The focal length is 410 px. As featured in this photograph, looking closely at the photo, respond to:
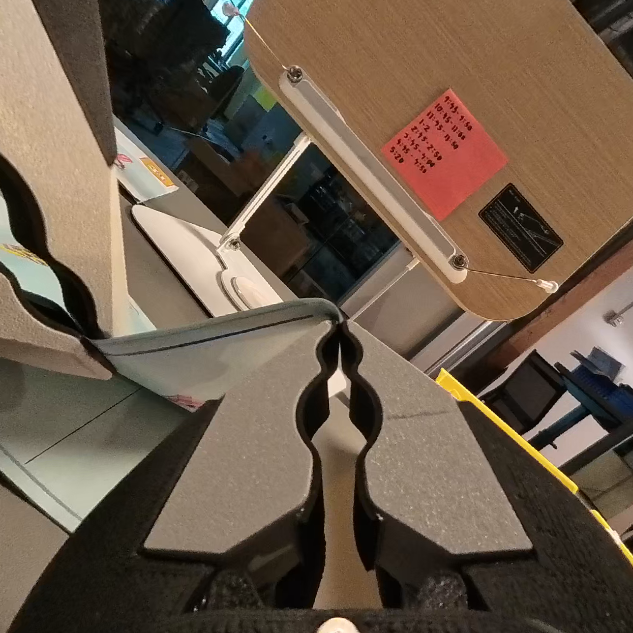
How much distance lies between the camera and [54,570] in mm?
61

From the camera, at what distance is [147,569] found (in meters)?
0.060

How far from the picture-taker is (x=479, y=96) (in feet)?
1.167

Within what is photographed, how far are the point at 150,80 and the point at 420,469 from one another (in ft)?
14.120

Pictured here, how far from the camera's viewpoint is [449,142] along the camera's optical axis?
1.160 ft

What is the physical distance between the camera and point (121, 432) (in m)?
0.179

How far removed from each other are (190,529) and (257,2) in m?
0.407

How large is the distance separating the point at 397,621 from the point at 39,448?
0.148m

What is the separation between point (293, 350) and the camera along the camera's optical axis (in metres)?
0.116

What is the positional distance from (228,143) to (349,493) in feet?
16.989

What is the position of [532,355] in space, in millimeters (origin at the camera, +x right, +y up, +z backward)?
(1589, -300, -2889)

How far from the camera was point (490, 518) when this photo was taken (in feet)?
0.210

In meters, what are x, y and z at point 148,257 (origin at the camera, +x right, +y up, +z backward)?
(-0.125, 0.041, -0.324)

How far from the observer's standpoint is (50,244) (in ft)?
0.337

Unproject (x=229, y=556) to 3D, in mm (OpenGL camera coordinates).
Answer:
(-13, -38, -61)

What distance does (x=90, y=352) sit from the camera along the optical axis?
0.401 feet
